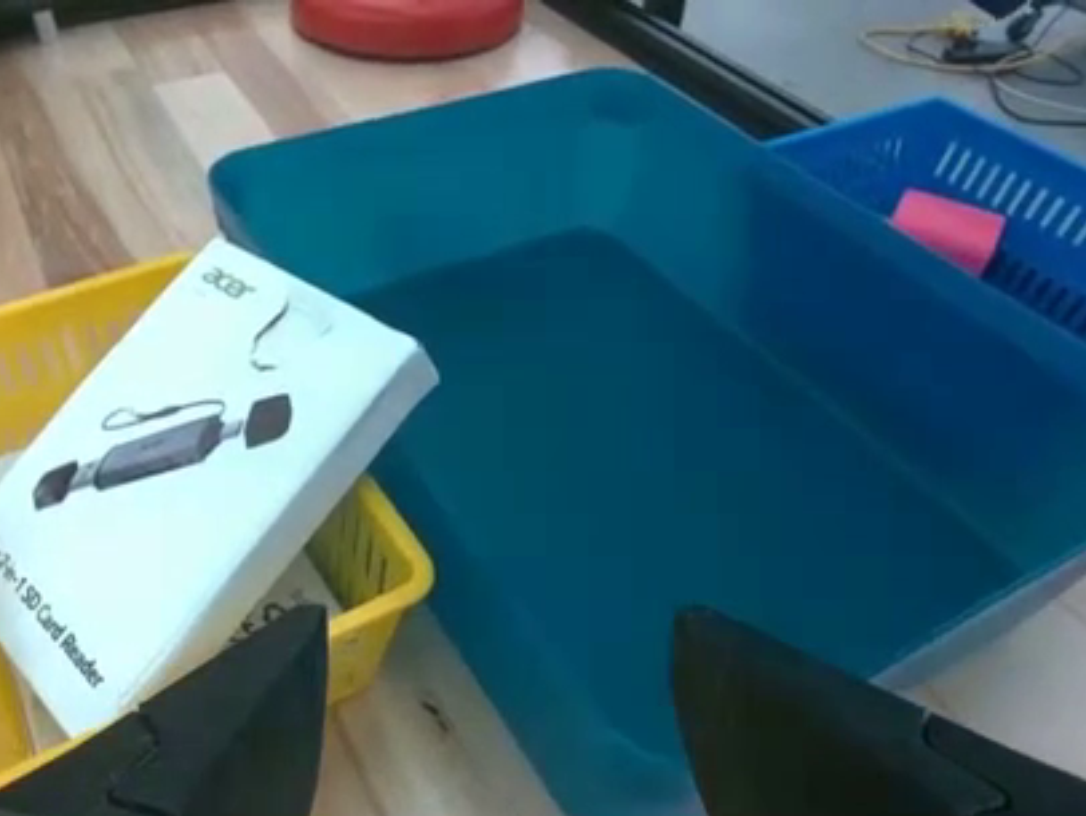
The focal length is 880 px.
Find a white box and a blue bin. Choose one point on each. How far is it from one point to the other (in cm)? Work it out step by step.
White box: at (169, 490), depth ≈ 21.3 cm
Blue bin: at (752, 424), depth ≈ 31.3 cm
Gap in the image plane ≈ 18.2 cm
Depth gap = 31.3 - 21.3 = 10.0 cm
Straight-line distance = √(gap in the image plane² + depth gap²) = √(18.2² + 10.0²) = 20.8 cm
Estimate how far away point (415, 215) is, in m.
0.353
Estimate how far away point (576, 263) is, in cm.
37.8
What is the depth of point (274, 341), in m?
0.222
